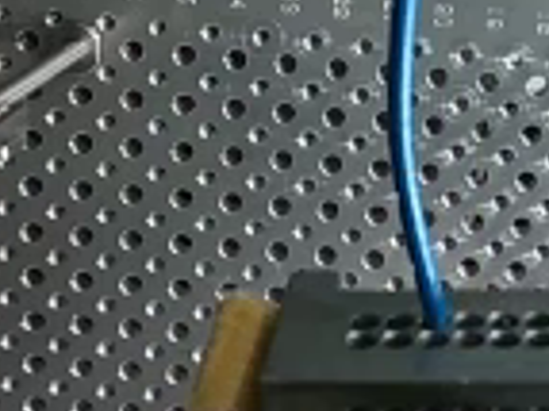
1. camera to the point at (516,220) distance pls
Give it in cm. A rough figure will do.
approximately 47 centimetres
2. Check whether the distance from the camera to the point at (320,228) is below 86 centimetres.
yes
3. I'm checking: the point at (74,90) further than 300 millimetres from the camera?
yes
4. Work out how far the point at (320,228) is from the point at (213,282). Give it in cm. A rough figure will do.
approximately 5 centimetres
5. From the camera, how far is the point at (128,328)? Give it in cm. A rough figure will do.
approximately 51 centimetres
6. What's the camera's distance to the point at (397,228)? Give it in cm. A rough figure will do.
approximately 47 centimetres
